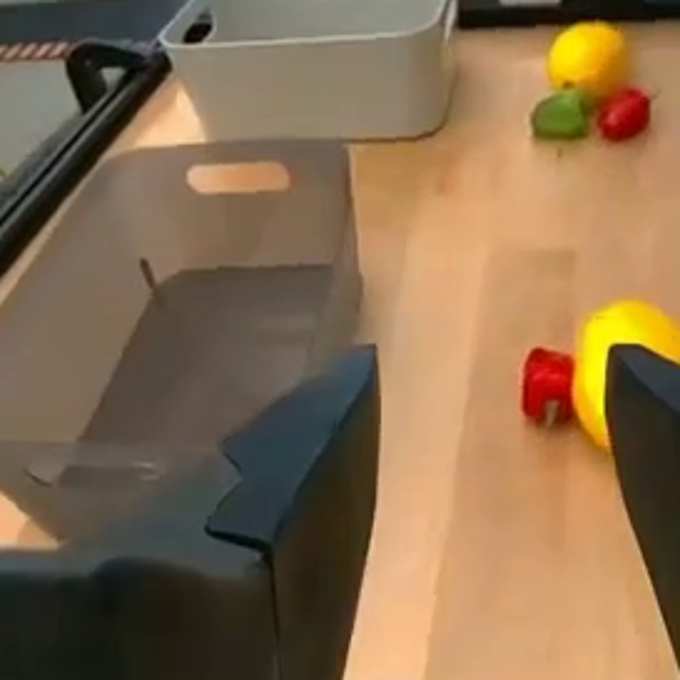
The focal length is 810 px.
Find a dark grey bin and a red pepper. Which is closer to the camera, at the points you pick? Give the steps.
Dark grey bin: pixel (180, 307), depth ≈ 45.4 cm
Red pepper: pixel (546, 369), depth ≈ 35.3 cm
Comparison: 35.3 < 45.4
Closer: red pepper
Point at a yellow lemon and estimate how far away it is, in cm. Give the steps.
Pixel: (591, 61)
Edge pixels: (549, 61), (628, 61)
Span in pixels = 628 - 549 = 79 px
True span ≈ 5.4 cm
Depth = focal length * true span / span in pixels = 810 * 5.4 / 79 = 55.4 cm
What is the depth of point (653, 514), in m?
0.090
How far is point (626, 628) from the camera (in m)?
0.289
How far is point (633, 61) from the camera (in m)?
0.604
